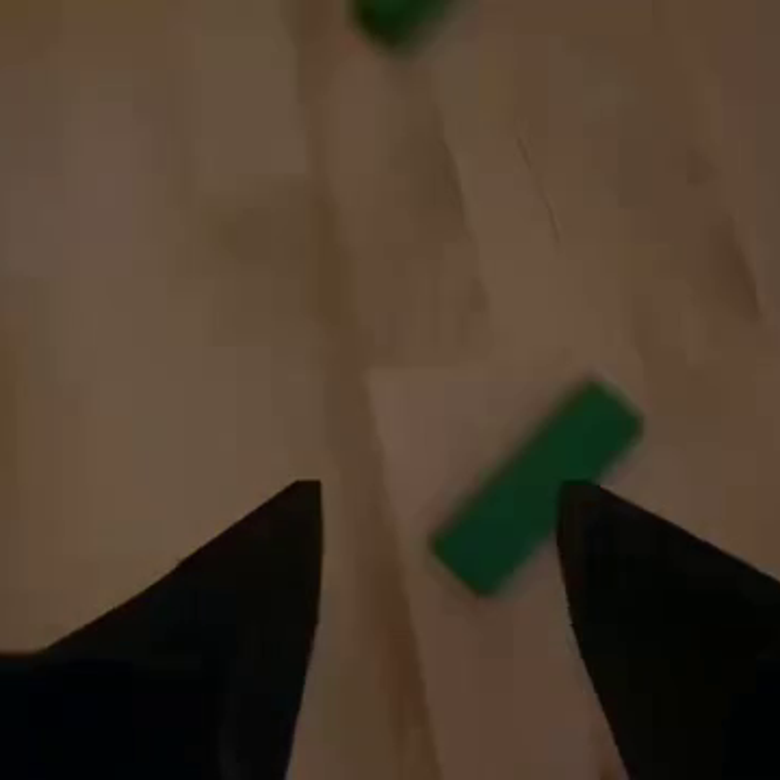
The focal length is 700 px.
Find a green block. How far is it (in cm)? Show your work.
Position in the image: (534, 488)
Endpoints: (454, 576), (619, 395)
Apparent size = sqrt((619 - 454)^2 + (576 - 395)^2) = 245 px
Real size: about 7.7 cm
Depth = focal length * real size / apparent size = 700 * 7.7 / 245 = 22.0 cm
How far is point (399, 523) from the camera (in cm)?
22.8
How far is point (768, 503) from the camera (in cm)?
22.6
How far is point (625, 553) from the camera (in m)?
0.083
